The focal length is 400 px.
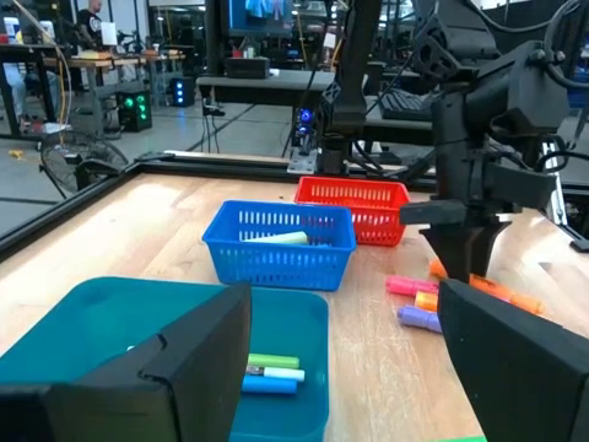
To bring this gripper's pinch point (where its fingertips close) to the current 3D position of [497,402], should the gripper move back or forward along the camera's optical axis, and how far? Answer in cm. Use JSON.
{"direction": "back", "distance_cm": 3.1}

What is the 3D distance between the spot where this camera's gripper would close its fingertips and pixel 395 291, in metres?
0.336

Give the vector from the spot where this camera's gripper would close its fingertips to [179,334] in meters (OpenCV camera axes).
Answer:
(-0.035, 0.001, -0.034)

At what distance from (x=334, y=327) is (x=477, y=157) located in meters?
0.211

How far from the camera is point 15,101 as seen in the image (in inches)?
142.69

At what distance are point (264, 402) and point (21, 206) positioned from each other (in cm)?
290.6

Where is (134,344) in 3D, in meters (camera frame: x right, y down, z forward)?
(-0.129, 0.100, 0.322)

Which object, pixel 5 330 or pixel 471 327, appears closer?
pixel 471 327

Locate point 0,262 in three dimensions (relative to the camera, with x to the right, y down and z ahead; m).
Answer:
(-0.328, 0.046, 0.447)

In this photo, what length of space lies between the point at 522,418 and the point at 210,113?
1268mm

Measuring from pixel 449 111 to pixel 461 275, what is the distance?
168mm

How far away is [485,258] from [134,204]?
50.7 cm

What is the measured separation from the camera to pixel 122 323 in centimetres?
31.9

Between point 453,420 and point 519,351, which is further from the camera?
point 453,420

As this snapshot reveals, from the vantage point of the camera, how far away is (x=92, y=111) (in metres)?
3.646

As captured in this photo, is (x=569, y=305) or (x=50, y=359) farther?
(x=569, y=305)

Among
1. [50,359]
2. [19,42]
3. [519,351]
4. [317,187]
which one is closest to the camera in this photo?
[519,351]

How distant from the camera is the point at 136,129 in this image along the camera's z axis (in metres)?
4.017

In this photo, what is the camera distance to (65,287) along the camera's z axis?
1.340ft

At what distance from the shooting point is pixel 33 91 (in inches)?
144.31

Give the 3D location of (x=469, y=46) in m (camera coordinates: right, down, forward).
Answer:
(0.175, -0.175, 0.392)

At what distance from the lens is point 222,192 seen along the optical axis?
706 millimetres

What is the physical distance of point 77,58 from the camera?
3.282 m

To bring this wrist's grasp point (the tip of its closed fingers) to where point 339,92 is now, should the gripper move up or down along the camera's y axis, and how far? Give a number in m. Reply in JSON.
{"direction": "up", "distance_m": 0.234}

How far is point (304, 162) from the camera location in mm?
789

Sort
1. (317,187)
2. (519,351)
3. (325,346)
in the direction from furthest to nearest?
(317,187), (325,346), (519,351)

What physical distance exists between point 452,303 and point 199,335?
6.1 centimetres
